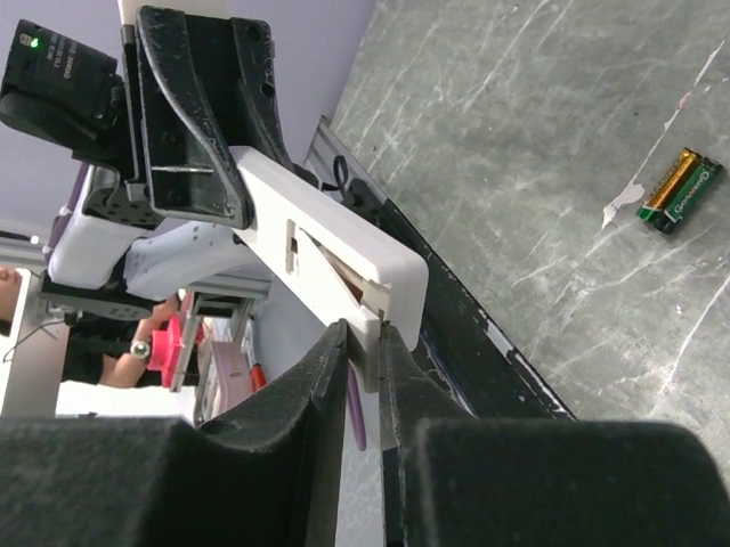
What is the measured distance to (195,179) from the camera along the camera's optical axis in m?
0.25

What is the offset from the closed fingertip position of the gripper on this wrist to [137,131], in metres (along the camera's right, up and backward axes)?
(-0.118, 0.092, -0.110)

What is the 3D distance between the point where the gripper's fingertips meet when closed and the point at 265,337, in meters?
0.71

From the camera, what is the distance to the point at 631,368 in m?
0.27

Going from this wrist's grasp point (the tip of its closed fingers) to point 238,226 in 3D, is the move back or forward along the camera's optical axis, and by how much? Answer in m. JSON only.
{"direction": "forward", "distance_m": 0.070}

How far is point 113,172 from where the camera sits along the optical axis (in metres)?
0.36

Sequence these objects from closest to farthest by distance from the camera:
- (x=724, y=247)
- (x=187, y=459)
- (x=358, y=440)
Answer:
1. (x=187, y=459)
2. (x=724, y=247)
3. (x=358, y=440)

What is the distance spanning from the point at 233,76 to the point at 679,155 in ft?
0.79

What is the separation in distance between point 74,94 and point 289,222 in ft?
0.68

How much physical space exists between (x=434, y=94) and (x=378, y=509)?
409mm

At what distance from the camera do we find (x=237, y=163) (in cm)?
21.6

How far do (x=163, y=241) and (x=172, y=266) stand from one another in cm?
2.9

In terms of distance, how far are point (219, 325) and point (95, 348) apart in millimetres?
555

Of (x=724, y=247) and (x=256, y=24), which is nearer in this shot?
(x=724, y=247)

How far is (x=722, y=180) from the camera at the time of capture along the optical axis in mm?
243

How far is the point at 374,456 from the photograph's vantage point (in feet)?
1.58

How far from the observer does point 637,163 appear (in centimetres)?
28.8

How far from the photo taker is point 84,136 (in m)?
0.32

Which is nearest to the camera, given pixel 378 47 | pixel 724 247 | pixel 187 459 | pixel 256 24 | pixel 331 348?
pixel 187 459

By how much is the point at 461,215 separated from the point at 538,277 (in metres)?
0.11

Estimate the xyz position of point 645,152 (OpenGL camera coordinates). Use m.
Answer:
(0.165, 0.072, -0.284)

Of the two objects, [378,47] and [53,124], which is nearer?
[53,124]

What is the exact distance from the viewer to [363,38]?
678 mm

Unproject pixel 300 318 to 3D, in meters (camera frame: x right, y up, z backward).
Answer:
(-0.091, -0.064, -0.709)

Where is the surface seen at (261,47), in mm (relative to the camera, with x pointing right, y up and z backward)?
(-55, 120, -263)

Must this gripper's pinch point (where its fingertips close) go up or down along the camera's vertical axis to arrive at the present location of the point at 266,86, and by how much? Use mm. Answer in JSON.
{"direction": "up", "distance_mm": 117}

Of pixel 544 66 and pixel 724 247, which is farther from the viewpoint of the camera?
pixel 544 66
